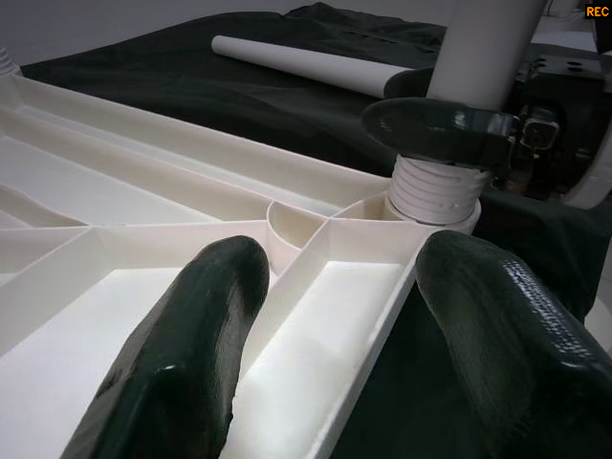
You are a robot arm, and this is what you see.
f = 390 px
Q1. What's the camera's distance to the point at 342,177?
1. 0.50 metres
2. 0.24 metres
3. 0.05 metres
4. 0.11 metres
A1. 2. 0.24 metres

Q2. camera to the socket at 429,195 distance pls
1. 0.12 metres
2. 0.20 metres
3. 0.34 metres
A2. 2. 0.20 metres

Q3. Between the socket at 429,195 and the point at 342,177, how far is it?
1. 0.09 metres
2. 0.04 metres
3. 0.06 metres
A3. 3. 0.06 metres

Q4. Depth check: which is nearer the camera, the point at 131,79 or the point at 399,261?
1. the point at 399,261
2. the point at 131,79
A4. 1. the point at 399,261

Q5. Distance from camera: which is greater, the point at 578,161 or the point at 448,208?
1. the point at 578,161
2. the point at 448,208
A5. 2. the point at 448,208

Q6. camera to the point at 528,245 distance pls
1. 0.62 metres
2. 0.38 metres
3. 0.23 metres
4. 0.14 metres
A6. 3. 0.23 metres

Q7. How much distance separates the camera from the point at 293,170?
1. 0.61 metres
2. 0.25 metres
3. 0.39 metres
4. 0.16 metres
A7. 2. 0.25 metres

